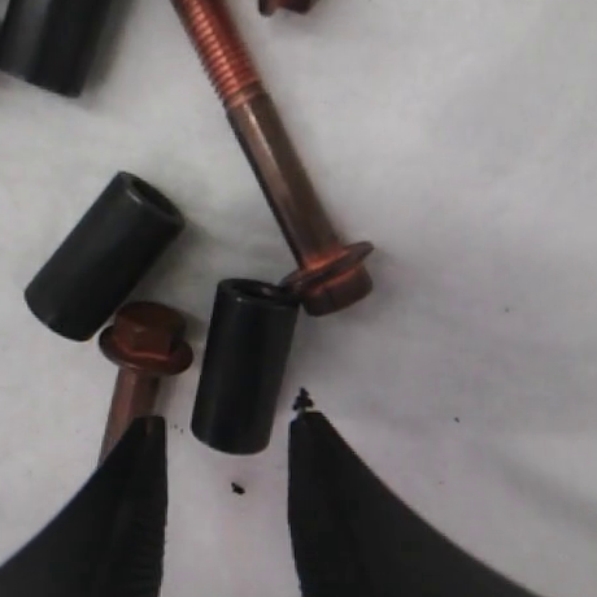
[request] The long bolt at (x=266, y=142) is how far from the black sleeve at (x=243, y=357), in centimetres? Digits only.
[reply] 4.3
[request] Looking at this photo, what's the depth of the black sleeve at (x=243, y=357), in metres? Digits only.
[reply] 0.129
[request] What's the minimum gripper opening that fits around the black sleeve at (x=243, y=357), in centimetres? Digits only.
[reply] 1.7
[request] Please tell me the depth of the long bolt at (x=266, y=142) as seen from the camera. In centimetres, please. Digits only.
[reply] 12.5
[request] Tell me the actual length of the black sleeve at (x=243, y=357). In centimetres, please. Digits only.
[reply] 3.6
